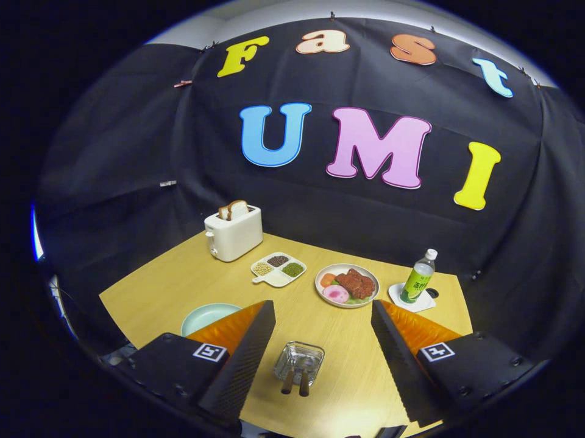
Prompt: Estimate, in the real 3D scene, the distance from the surface at x=319, y=187 to the surface at x=383, y=89.
Response: Roughly 479 mm.

Prompt: please estimate depth for the surface at x=462, y=120
Response: Roughly 407 mm.

Prompt: What's the range from the camera to the surface at x=345, y=364?
Response: Roughly 312 mm.

Prompt: Which sits closer to the camera, the surface at x=383, y=89 or the surface at x=187, y=318, in this frame?
Response: The surface at x=187, y=318.

Prompt: The surface at x=214, y=245 is how far from the camera?
Response: Roughly 681 mm.

Prompt: How far does the surface at x=337, y=87 lie from the point of view of this shot?
Response: Roughly 529 mm.

Prompt: What depth does the camera see the surface at x=319, y=187 at?
Response: Roughly 724 mm.

